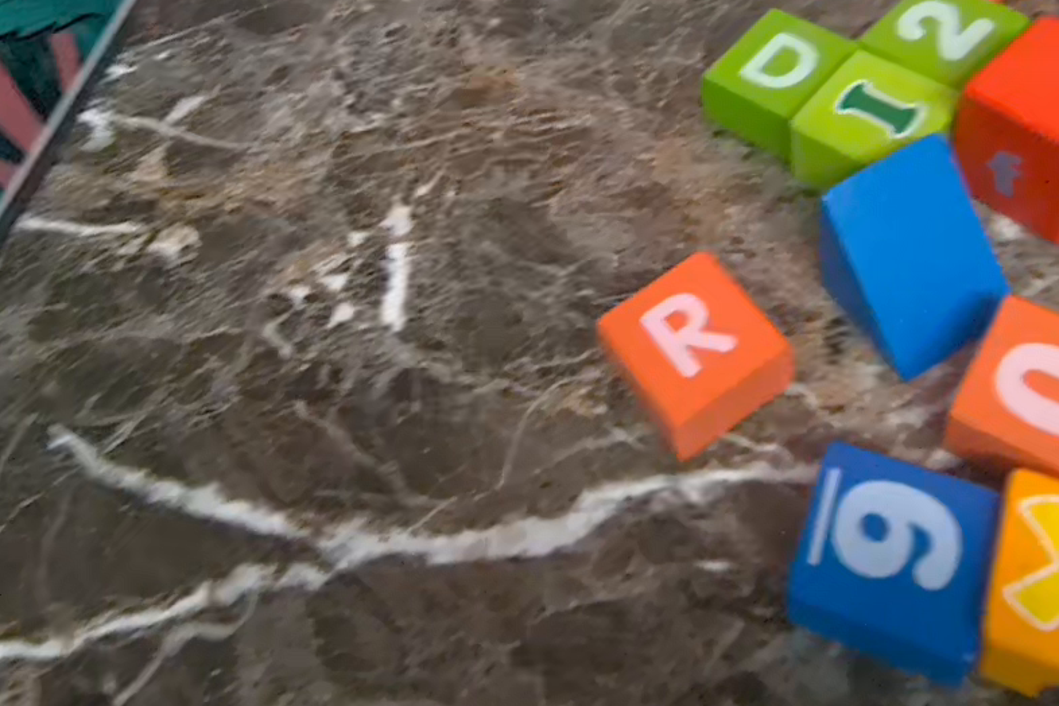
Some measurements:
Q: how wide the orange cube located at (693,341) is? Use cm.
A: about 3.0 centimetres
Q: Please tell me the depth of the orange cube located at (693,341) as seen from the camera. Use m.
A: about 0.186 metres
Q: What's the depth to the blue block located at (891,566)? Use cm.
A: about 15.2 centimetres
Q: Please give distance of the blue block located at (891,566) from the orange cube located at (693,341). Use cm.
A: about 5.4 centimetres
